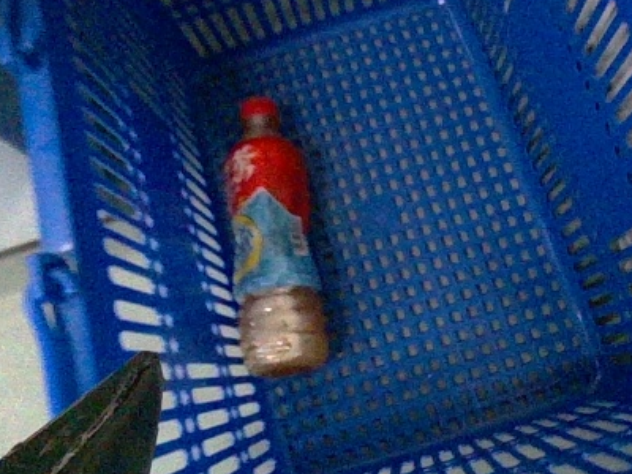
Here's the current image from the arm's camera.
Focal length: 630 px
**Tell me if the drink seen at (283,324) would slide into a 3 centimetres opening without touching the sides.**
no

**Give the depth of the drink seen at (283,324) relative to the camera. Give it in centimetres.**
44.9 centimetres

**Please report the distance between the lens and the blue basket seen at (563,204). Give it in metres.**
0.488 metres

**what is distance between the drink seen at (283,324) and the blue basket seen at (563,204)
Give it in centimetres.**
23.3 centimetres

